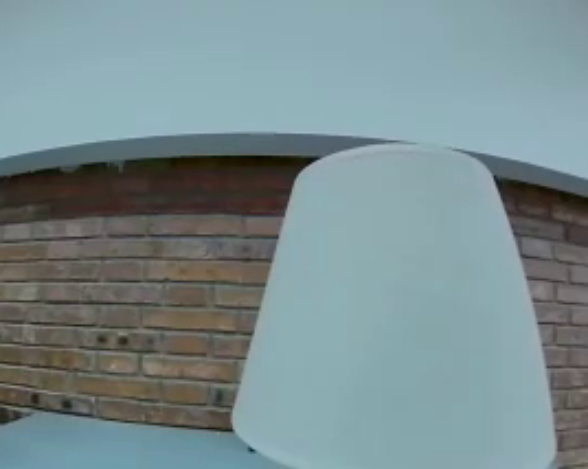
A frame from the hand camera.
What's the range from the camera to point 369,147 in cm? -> 18.9 cm
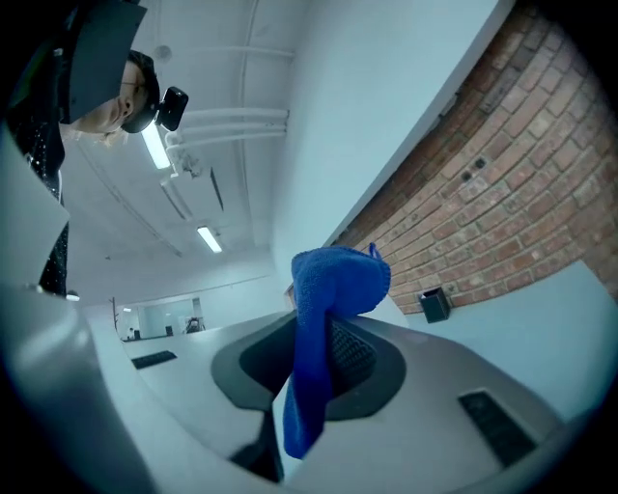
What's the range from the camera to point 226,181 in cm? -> 232.4 cm
